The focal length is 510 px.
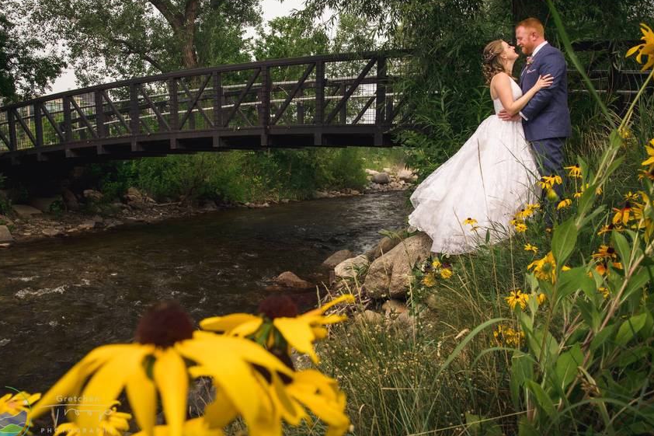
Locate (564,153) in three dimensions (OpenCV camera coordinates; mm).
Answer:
(2259, -614, 4882)

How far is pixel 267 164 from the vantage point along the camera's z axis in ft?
65.6

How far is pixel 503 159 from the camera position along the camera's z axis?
4.23m

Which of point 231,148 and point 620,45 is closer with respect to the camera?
point 620,45

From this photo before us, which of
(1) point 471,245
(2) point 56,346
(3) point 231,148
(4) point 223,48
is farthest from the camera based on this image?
(4) point 223,48

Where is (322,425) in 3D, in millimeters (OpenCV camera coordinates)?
(-15, 749, 1864)

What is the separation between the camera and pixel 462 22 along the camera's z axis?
609cm

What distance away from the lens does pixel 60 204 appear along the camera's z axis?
584 inches

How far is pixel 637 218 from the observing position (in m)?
1.28

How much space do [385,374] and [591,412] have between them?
28.8 inches

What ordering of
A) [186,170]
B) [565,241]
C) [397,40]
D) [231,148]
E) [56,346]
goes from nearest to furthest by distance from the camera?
[565,241] < [56,346] < [397,40] < [231,148] < [186,170]

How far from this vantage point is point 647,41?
1.10m

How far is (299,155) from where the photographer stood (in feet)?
68.3

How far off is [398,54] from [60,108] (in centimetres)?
1272

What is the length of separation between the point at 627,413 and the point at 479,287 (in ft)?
6.76

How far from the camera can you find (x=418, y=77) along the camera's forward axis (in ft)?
21.8

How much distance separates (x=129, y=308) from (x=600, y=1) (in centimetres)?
673

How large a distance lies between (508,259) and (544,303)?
143cm

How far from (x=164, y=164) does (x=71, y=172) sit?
288 centimetres

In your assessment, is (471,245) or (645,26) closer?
(645,26)

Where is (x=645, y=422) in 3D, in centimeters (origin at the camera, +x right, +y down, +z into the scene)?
(63, 41, 103)

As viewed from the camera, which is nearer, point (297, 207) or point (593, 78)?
point (593, 78)

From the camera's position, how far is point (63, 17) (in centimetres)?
2027
